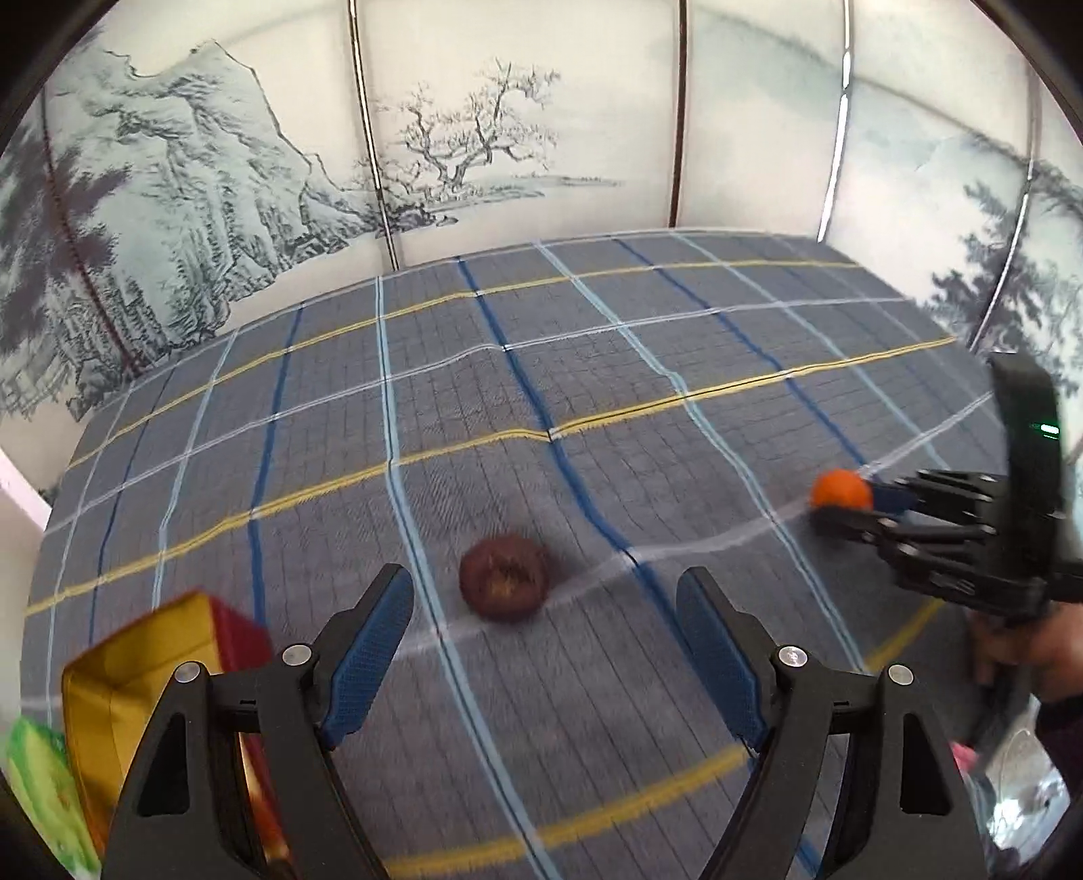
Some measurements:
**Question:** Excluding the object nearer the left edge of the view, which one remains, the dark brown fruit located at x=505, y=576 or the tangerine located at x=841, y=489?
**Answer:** the tangerine

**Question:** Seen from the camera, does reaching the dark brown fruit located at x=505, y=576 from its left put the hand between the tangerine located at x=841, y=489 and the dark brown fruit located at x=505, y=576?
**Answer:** no

